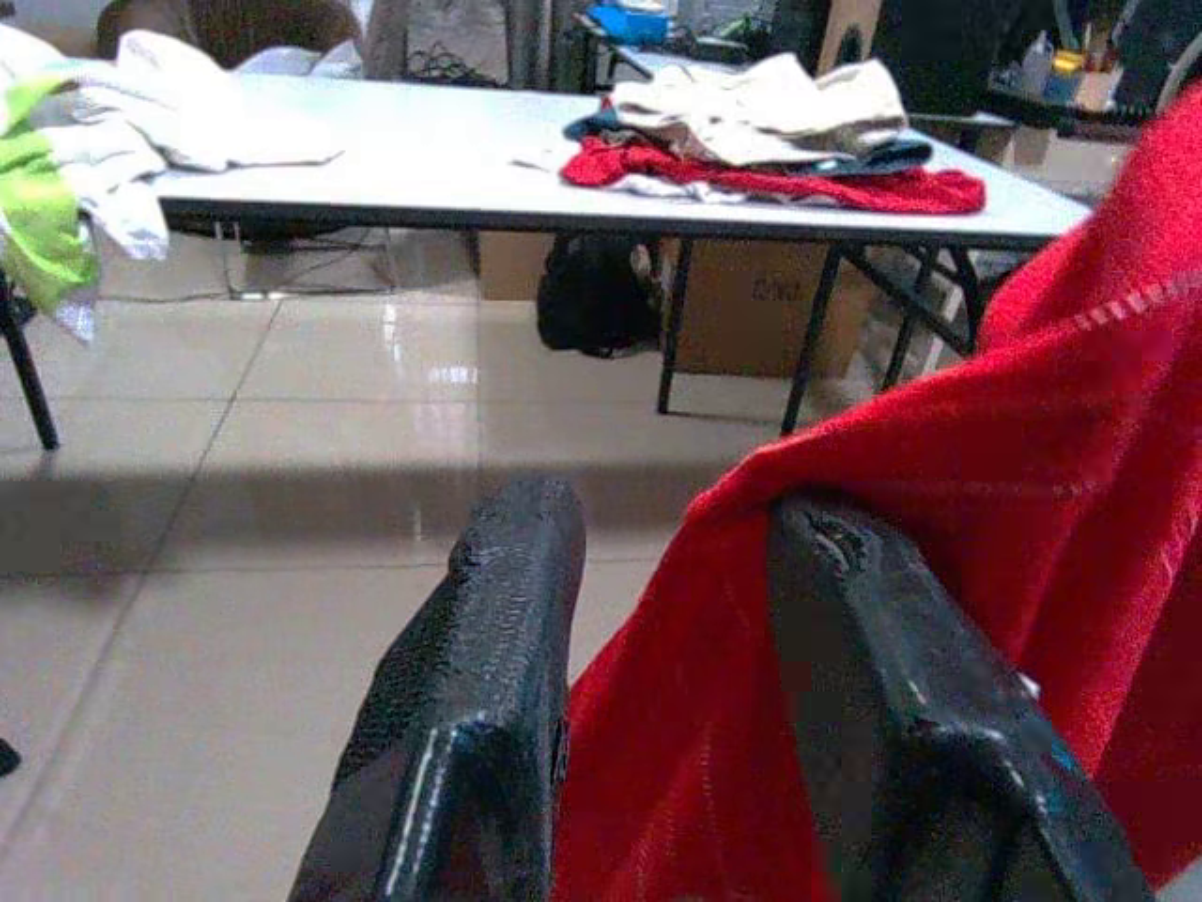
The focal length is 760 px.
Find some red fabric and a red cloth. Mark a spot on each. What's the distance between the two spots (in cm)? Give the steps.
Red fabric: pixel (1037, 465), depth: about 7.4 cm
Red cloth: pixel (904, 192), depth: about 89.6 cm
Gap across the image: about 44.2 cm
Depth gap = 89.6 - 7.4 = 82.2 cm
Straight-line distance = sqrt(gap across the image^2 + depth gap^2) = sqrt(44.2^2 + 82.2^2) = 93.3 cm
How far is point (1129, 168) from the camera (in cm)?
7.7
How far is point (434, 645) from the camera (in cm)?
6.3
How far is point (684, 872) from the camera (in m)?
0.11
